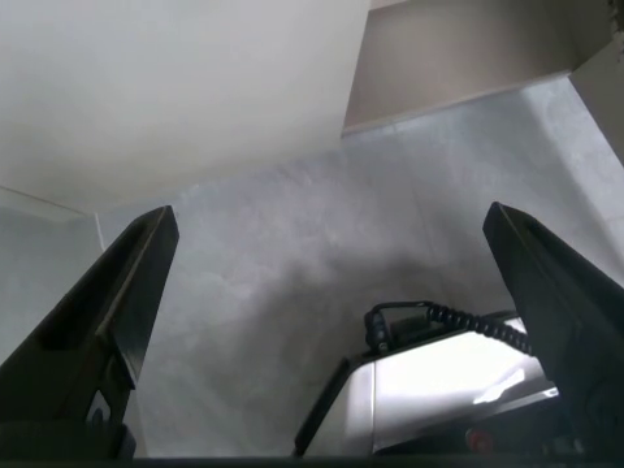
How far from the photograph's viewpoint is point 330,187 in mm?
755

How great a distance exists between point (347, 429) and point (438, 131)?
532mm

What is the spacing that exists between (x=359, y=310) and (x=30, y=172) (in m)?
0.516

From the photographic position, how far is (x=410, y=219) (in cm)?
74.8

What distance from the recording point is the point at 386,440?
1.602 feet

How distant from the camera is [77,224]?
0.669 meters

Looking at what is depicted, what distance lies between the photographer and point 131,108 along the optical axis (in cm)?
35.7

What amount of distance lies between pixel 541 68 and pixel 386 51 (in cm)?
23.4

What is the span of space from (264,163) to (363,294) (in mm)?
283

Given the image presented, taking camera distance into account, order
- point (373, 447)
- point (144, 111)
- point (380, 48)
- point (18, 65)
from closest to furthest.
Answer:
point (18, 65), point (144, 111), point (373, 447), point (380, 48)

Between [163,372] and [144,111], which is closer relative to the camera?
[144,111]

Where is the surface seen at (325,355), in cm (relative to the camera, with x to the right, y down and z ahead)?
(2.2, 20.7, 71.7)

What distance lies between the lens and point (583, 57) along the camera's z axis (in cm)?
62.1

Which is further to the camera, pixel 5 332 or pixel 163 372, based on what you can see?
pixel 163 372

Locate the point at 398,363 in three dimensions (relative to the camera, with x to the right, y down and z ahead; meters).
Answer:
(0.096, 0.145, 0.473)

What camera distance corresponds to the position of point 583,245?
74.4cm

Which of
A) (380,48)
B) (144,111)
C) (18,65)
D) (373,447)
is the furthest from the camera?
(380,48)

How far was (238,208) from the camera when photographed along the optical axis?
74.7 centimetres

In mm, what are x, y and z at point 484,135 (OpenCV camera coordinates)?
(309, -176, 768)

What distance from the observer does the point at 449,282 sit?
73.3 cm

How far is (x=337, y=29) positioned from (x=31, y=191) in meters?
0.386

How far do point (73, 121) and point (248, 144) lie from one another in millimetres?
221
